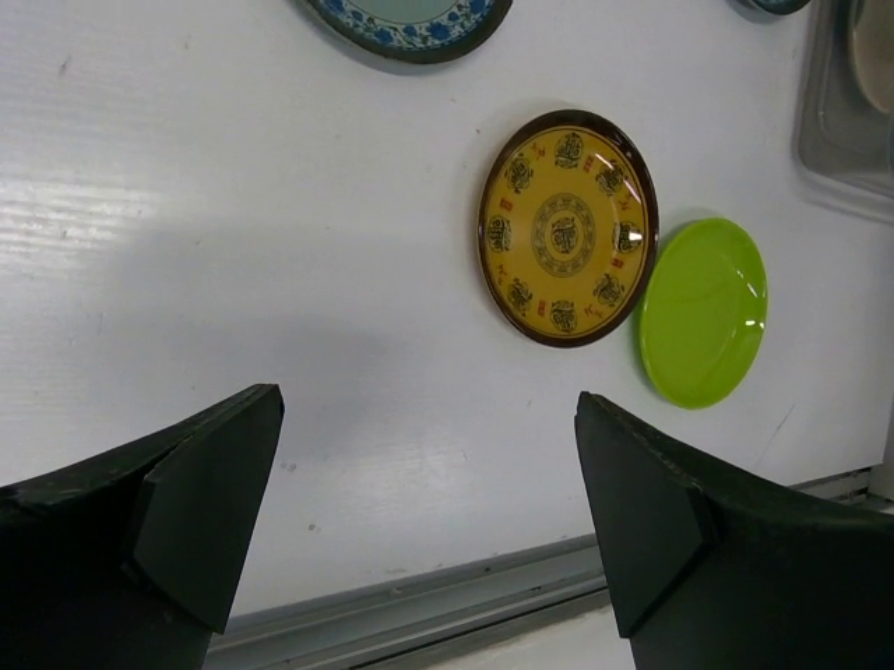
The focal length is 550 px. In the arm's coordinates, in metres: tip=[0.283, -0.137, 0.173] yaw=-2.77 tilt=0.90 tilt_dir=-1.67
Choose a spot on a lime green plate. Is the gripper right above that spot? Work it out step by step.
Lime green plate: pixel (703, 320)
Going straight down, the gripper lands at: (282, 341)
Gap right in the image ≈ 0.334 m
Gap up in the image ≈ 0.003 m
Image right, in the arm's axes = (cos(yaw), sin(yaw)) = (cos(-2.77), sin(-2.77)) = (-0.932, -0.363)
Image up, in the arm's axes = (-sin(yaw), cos(yaw)) = (0.363, -0.932)
Move = gap right × image right + gap up × image up = 0.334 × (-0.932, -0.363) + 0.003 × (0.363, -0.932) = (-0.310, -0.124) m
Goal = tip + move = (0.283, -0.137) + (-0.310, -0.124) = (-0.027, -0.261) m
Distance to move = √((-0.310)² + (-0.124)²) = 0.334 m
Lined up (within 0.02 m)? 0.334 ≥ 0.02, so no
